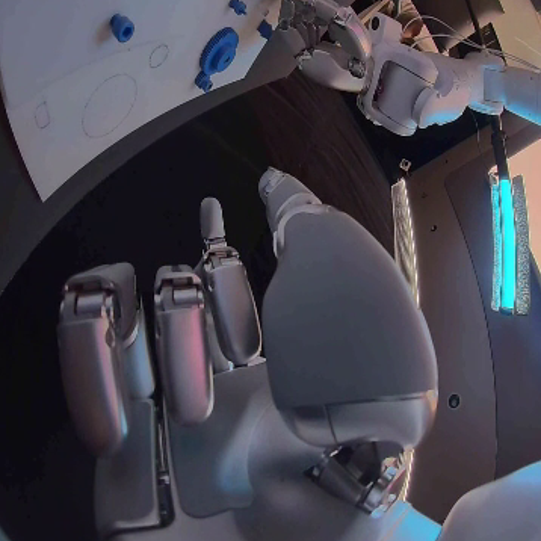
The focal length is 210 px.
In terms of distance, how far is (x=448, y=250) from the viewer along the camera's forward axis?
141.9 centimetres

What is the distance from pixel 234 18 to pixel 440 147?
2.92 m

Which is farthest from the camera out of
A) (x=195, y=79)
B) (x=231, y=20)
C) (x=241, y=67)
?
(x=241, y=67)

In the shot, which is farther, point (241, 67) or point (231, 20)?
point (241, 67)

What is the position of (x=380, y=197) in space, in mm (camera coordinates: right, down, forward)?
(1249, -644, 2053)

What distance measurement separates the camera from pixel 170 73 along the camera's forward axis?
173 millimetres

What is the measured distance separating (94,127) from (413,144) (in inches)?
112.37

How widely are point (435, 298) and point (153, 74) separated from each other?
1948 millimetres

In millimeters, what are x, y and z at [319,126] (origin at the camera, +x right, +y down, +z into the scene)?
(380, -871, 1362)

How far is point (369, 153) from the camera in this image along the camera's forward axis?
2.08 m

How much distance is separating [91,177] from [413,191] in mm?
2804

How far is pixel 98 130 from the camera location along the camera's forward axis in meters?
0.14

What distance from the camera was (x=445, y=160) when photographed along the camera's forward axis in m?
1.80

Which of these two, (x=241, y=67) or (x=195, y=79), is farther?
(x=241, y=67)

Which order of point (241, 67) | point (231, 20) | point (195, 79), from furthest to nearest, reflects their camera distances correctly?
point (241, 67), point (195, 79), point (231, 20)

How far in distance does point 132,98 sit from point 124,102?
0.41 inches

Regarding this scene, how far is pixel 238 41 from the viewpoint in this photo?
204mm

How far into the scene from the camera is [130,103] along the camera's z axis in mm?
157

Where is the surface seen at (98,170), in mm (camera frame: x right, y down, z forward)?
(-246, -109, 213)

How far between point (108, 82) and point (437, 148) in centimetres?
304.9

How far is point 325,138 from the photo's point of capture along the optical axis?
1.40 m

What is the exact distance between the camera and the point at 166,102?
0.21m
